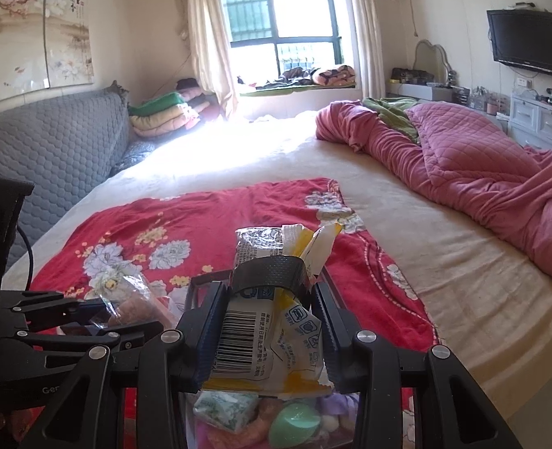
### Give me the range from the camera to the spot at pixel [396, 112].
99.3 cm.

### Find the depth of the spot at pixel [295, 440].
17.4 cm.

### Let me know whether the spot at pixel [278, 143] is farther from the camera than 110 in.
Nope.

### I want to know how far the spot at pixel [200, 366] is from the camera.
6.9 cm.

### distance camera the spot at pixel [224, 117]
251.6 cm.

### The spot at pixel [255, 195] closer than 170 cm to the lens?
Yep.

